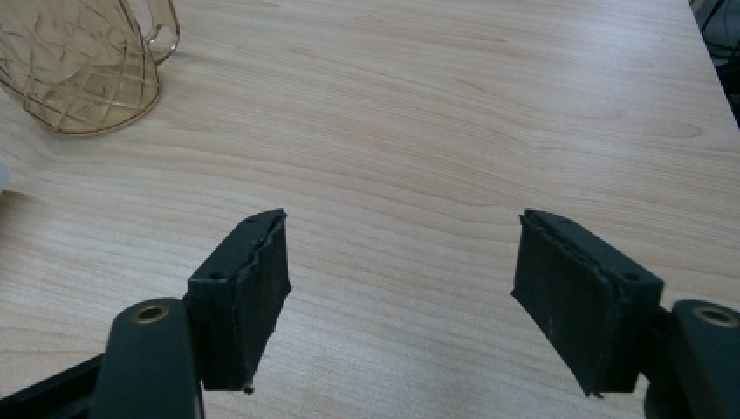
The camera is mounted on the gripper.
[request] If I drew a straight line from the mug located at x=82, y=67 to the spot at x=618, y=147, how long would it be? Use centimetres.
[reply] 28.2cm
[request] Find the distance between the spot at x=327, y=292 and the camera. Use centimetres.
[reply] 15.4cm
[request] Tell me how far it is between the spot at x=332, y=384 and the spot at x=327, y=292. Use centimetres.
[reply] 3.5cm
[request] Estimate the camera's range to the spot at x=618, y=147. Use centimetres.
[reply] 20.5cm
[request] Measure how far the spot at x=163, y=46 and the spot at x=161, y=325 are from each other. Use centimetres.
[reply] 23.9cm
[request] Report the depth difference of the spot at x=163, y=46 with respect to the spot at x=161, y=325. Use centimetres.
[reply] 18.0cm
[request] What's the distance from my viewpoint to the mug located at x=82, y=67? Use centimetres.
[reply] 18.9cm
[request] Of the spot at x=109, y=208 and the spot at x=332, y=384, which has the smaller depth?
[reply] The spot at x=332, y=384
